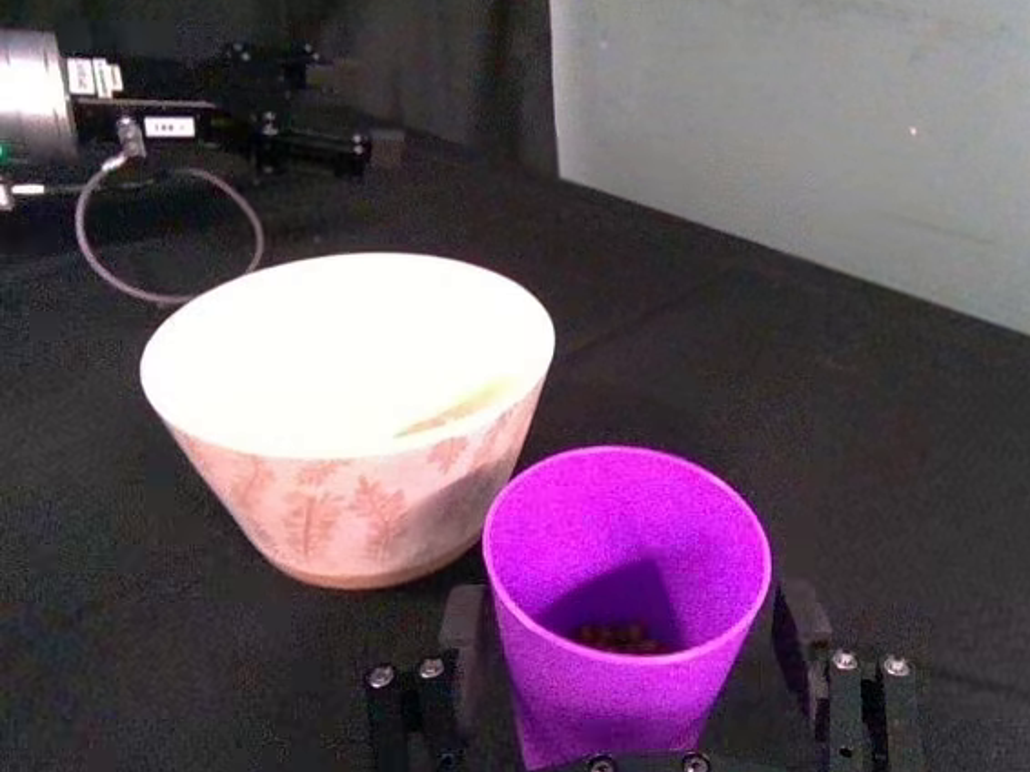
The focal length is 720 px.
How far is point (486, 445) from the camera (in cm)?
21.7
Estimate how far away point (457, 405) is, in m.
0.31
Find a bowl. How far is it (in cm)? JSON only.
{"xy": [348, 507], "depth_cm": 20.1}
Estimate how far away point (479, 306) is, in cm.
29.3
